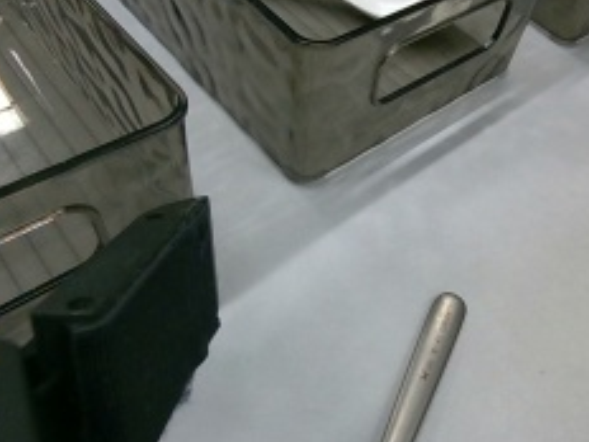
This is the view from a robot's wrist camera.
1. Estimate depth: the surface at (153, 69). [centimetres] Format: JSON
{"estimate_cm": 16.8}
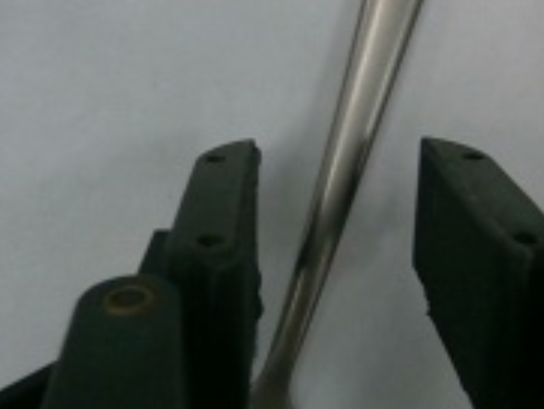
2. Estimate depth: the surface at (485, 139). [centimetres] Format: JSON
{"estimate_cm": 11.9}
